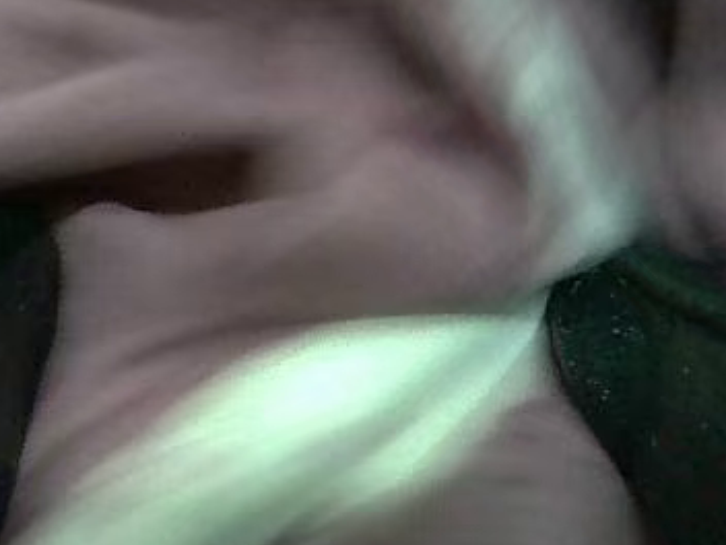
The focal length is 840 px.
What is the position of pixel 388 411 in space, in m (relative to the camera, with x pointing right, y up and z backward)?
(0.002, -0.014, -0.087)

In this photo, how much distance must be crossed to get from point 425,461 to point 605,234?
0.099 ft

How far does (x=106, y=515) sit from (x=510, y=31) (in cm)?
6.0

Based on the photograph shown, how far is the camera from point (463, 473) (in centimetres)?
9.1

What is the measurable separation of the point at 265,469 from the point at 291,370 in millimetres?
10

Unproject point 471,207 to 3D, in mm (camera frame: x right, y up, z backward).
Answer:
(11, 7, -88)

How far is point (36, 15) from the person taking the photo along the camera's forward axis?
84 millimetres

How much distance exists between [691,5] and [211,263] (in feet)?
0.183

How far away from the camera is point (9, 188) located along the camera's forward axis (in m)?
0.084

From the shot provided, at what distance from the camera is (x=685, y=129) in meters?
0.091

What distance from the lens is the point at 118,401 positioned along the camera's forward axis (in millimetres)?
85

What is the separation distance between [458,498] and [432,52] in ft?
0.152

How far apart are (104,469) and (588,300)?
53mm

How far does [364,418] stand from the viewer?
0.280 feet

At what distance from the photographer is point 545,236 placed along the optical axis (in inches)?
3.52

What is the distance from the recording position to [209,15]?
90 millimetres

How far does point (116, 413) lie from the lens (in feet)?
0.276

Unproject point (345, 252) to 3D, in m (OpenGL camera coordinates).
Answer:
(-0.002, 0.002, -0.086)
